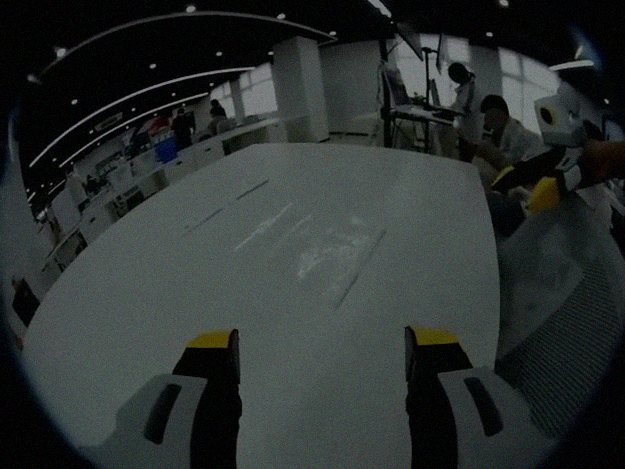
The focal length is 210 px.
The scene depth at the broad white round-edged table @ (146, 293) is 28.5 cm.
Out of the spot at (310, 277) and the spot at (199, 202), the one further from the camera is the spot at (199, 202).
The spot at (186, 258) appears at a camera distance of 38.3 cm.
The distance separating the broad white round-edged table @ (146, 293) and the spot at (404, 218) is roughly 63.0 cm.
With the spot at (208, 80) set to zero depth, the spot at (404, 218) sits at -359.4 cm.
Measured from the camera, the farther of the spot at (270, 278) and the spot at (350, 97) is the spot at (350, 97).
